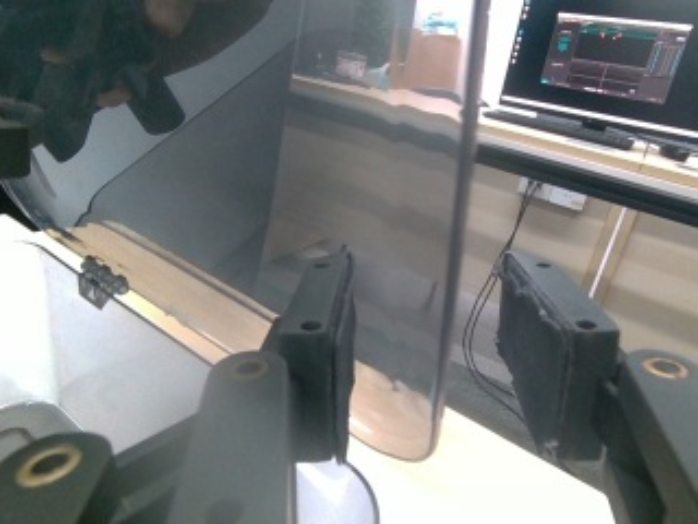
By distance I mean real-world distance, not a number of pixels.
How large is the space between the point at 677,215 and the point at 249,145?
0.849m

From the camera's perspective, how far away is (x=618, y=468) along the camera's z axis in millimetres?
67

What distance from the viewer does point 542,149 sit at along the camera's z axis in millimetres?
1133

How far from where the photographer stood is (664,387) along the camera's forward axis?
0.202 ft

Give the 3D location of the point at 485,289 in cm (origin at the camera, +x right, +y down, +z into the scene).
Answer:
(40.1, 8.0, 136.1)

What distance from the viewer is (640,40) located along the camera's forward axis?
49.78 inches

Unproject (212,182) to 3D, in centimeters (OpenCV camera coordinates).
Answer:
(-4.5, -2.7, 16.2)

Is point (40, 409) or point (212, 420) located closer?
point (212, 420)

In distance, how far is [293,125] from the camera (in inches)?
4.56

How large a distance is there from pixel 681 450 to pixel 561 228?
125.9 cm

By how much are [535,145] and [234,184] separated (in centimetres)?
117.3

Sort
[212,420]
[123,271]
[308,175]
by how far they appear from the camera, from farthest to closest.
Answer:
[123,271] > [308,175] > [212,420]

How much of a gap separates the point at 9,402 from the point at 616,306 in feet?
4.189

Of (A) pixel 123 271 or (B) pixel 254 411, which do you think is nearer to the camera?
(B) pixel 254 411

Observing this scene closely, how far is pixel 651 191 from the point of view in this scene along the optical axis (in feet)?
2.519

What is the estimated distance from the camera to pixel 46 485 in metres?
0.052

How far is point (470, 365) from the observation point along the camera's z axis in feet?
4.905
